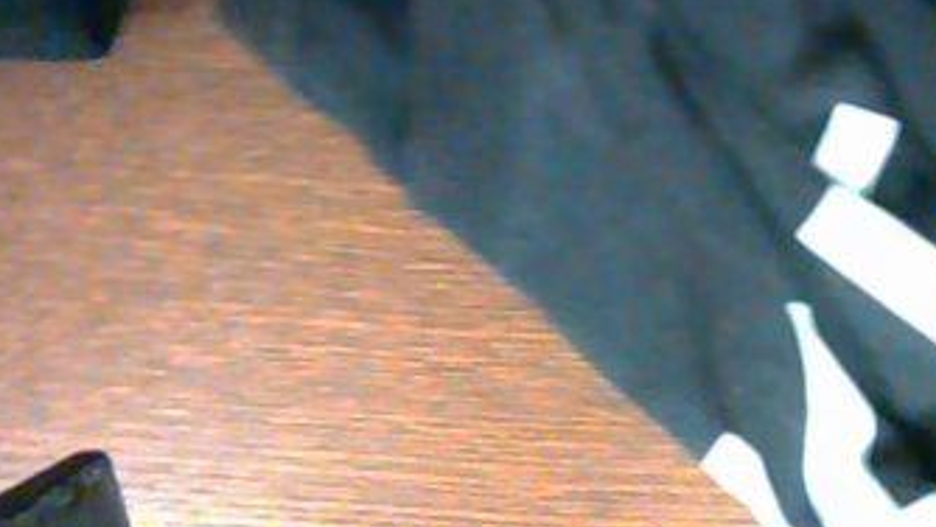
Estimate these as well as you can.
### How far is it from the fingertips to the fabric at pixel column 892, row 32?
About 4.3 inches

